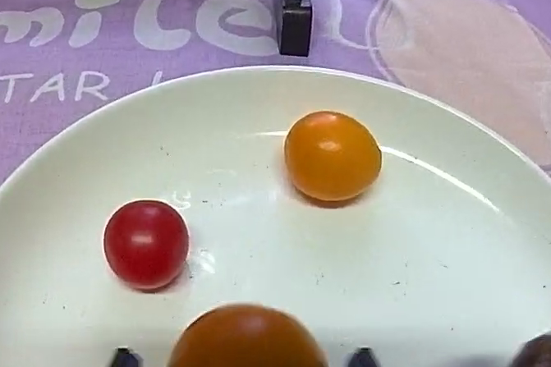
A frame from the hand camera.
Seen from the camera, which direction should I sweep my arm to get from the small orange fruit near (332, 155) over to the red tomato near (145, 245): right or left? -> Left.
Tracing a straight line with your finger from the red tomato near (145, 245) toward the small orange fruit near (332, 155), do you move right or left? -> Right.
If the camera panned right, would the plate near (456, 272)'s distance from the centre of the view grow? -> No.
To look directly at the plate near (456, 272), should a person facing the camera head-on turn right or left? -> Left.
